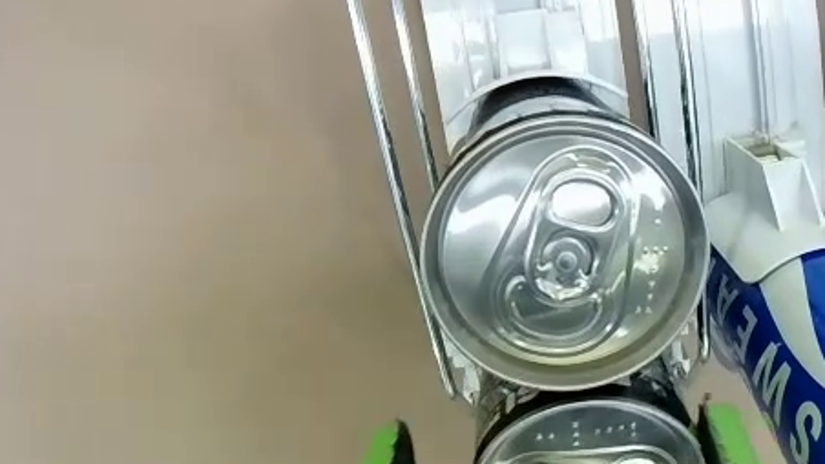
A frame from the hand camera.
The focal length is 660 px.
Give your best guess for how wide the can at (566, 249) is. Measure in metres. roughly 0.050m
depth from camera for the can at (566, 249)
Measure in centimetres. roughly 11.4cm
